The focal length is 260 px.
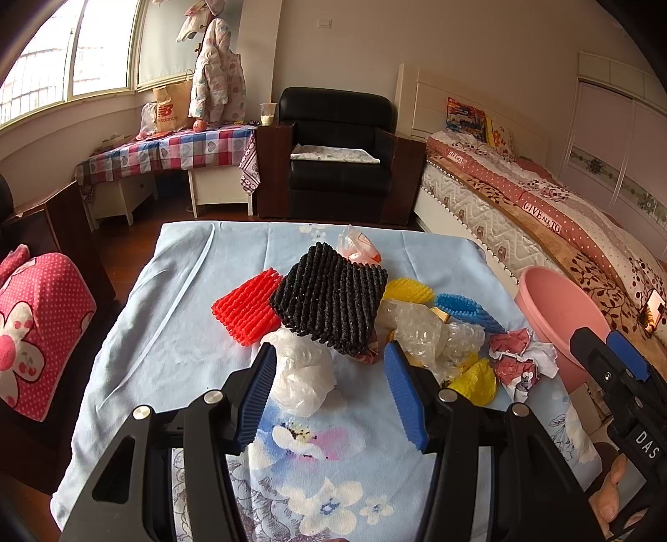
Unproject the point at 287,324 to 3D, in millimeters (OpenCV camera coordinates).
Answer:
(-32, 30, 181)

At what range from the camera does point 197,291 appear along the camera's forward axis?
272mm

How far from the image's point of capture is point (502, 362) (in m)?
0.212

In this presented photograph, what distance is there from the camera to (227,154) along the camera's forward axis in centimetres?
115.9

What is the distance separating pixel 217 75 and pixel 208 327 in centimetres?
160.7

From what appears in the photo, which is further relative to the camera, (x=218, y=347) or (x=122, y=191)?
(x=122, y=191)

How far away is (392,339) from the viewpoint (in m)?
0.212

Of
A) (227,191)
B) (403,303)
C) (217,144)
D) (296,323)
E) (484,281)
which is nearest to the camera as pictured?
(296,323)

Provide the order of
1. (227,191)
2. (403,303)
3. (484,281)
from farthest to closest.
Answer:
(227,191) → (484,281) → (403,303)

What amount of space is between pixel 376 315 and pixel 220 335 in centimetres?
15.1

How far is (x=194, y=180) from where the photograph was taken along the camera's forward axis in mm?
1262

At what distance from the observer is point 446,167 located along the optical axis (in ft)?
3.618

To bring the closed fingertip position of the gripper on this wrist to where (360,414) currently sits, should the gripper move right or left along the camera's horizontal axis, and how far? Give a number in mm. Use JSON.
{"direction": "right", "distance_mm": 23}

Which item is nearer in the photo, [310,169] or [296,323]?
[296,323]

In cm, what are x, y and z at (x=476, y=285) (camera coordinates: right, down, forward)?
(21.3, 0.3, 33.7)

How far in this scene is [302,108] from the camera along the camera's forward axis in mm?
1443

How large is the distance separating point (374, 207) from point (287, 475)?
4.648ft

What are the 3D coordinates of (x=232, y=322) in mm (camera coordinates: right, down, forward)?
(-88, 35, 215)

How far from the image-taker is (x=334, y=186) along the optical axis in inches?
50.67

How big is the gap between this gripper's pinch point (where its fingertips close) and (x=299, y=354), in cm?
4.7

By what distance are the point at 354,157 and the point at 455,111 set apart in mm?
1036

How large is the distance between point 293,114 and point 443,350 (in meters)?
1.770

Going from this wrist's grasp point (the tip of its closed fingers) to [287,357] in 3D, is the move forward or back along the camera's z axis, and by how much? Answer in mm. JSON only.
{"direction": "forward", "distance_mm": 36}

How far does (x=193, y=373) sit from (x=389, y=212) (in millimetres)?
1422

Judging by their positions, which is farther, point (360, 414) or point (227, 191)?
point (227, 191)

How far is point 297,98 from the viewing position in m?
1.411

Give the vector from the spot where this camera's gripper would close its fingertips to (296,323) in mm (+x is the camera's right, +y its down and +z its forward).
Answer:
(-25, -7, 47)
